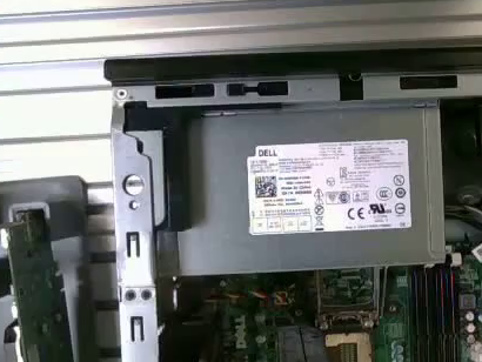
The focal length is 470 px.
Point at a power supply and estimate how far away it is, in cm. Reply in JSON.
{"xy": [308, 206], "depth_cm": 22.2}
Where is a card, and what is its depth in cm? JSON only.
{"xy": [37, 324], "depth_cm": 31.4}
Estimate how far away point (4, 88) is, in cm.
37.3
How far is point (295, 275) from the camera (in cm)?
36.1
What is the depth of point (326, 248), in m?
0.22
